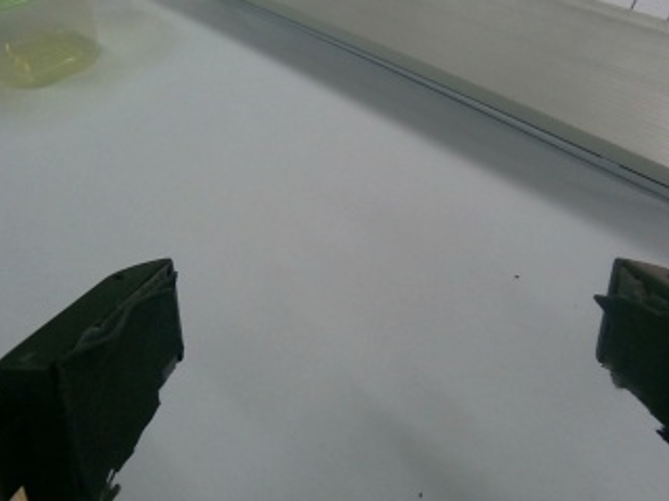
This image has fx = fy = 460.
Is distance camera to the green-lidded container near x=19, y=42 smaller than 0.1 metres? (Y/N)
N
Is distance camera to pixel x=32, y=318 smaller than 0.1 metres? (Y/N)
N
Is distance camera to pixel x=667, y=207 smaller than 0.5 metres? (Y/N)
Y
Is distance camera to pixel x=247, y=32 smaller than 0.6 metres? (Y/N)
Y
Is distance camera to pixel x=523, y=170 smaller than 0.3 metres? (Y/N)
Y
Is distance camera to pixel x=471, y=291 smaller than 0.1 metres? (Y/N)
N
